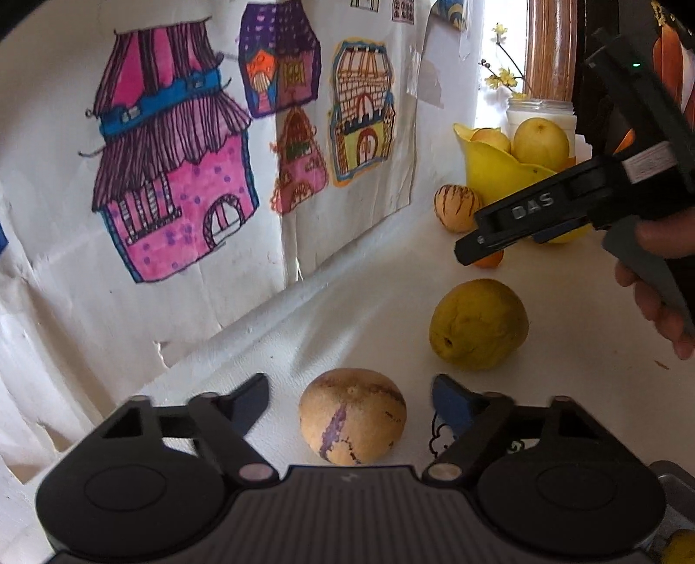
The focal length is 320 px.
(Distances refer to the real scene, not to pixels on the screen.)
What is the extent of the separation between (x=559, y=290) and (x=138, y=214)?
0.321 metres

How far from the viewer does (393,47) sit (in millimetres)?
190

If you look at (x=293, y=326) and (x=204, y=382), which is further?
(x=293, y=326)

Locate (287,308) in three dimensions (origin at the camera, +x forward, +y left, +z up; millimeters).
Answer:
(215, 42, -5)

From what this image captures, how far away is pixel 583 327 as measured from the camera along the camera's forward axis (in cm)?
21.9

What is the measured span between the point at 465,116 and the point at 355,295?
0.305 meters

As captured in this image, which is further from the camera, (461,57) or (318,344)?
(461,57)

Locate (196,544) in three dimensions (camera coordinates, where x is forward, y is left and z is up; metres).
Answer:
(0.037, 0.025, -0.040)

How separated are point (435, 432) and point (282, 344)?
10.8 cm

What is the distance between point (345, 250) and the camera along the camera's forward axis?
0.828ft

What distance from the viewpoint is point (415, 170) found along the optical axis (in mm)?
315

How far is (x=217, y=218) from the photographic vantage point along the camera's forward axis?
0.462 ft

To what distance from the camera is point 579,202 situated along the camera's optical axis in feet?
0.397

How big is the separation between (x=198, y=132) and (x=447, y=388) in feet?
0.480

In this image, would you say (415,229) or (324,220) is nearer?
(324,220)

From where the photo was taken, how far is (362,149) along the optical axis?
0.213m

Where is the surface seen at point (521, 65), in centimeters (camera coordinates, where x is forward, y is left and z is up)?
(31.9, -24.6, 33.8)

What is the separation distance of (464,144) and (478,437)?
339mm

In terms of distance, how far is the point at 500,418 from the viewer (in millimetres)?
79

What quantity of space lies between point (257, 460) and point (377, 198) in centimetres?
23.4

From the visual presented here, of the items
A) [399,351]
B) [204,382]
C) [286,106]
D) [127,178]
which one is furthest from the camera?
[399,351]

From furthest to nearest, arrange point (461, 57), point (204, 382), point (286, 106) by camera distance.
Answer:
point (461, 57) > point (204, 382) > point (286, 106)

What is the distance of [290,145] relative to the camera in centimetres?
15.8
